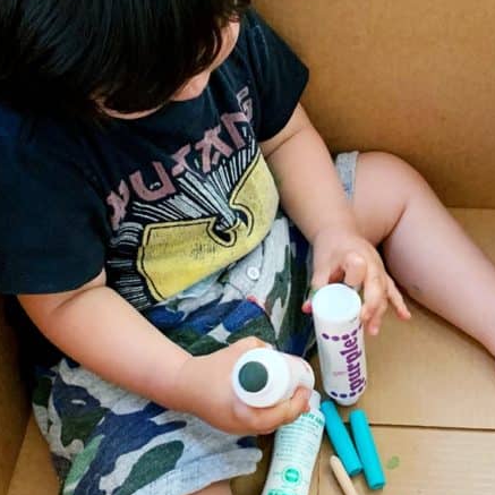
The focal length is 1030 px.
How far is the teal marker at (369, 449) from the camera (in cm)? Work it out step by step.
Edge pixels: (354, 409), (379, 490)
Physical size across the line of sight ≈ 5.9 cm
Size in pixels = √((379 - 354)² + (490 - 409)²) = 85 px
Distance from the camera = focal length × physical size / size in pixels = 1030 × 5.9 / 85 = 71.5 cm
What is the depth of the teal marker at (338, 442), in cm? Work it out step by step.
Edge pixels: (322, 400), (356, 476)
Physical size across the line of sight ≈ 5.8 cm
Size in pixels = √((356 - 322)² + (476 - 400)²) = 83 px
Distance from the camera = focal length × physical size / size in pixels = 1030 × 5.8 / 83 = 72.0 cm
